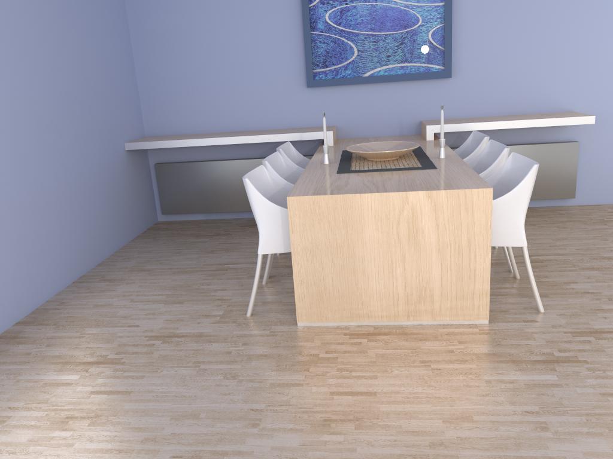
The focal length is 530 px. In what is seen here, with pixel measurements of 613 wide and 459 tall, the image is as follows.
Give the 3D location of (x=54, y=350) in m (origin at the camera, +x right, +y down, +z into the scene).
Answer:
(-1.32, 0.64, 2.79)

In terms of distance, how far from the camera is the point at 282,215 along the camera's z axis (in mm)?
2869

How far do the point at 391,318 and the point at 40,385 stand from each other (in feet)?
5.70

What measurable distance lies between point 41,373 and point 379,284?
172cm

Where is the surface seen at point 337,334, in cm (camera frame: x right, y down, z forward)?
(16, 54, 275)

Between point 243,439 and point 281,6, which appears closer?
point 243,439

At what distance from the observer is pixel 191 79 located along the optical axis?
488cm

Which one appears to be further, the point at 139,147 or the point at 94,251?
the point at 139,147

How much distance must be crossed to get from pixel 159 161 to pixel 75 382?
9.88 feet

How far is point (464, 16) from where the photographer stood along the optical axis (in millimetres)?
4476

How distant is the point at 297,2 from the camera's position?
15.1 feet

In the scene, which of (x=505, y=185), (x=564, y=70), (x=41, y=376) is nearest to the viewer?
(x=41, y=376)

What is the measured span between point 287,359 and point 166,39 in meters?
3.46

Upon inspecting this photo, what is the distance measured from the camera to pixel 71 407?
2.28 meters

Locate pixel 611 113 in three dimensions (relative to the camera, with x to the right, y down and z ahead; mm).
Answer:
(2623, -996, 4566)

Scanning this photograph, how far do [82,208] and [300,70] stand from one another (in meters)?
2.20

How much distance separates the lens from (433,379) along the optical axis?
2291mm

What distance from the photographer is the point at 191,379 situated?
7.97 ft

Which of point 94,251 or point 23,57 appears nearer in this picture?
point 23,57

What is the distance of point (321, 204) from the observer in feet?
8.74

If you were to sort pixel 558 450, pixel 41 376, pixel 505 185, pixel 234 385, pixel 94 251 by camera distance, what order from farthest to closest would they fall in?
pixel 94 251 > pixel 505 185 > pixel 41 376 > pixel 234 385 > pixel 558 450

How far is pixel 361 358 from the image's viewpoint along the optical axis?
2.50 m

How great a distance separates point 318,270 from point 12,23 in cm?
241
